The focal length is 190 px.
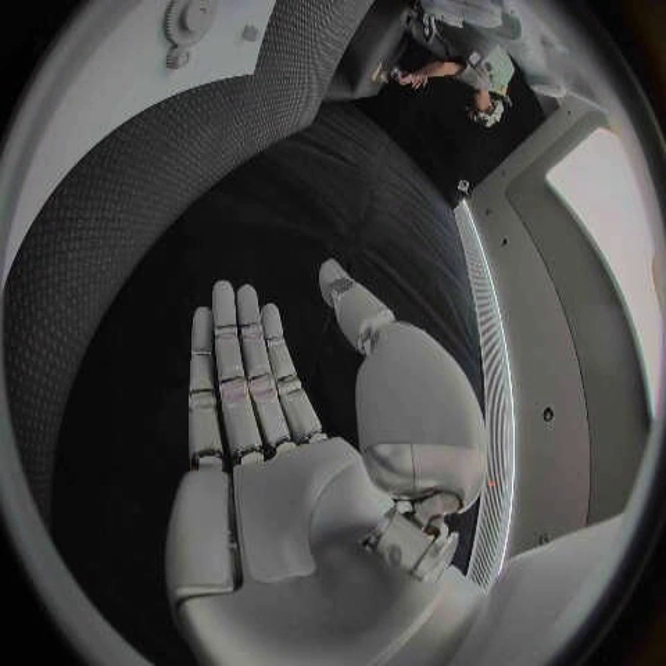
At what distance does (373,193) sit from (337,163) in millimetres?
329

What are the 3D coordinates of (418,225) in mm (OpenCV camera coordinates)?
(844, -803, 1534)

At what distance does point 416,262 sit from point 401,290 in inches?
14.58

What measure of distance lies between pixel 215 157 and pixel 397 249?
121.0 cm

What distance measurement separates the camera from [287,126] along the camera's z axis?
0.40 metres

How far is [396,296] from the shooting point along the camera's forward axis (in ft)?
3.48

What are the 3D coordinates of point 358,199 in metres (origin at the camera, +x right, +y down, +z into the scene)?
(0.203, -0.714, 1.128)

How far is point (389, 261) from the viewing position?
111.7 centimetres

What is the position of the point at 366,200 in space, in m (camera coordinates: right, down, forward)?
(0.271, -0.741, 1.179)

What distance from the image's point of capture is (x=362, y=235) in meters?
1.04

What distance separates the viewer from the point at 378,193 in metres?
1.30

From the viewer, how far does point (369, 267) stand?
99.9 cm

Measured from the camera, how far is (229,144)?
0.820ft

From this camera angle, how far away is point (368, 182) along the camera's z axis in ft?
4.16

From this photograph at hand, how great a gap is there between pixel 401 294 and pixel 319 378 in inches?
28.40

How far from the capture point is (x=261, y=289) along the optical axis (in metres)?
0.60
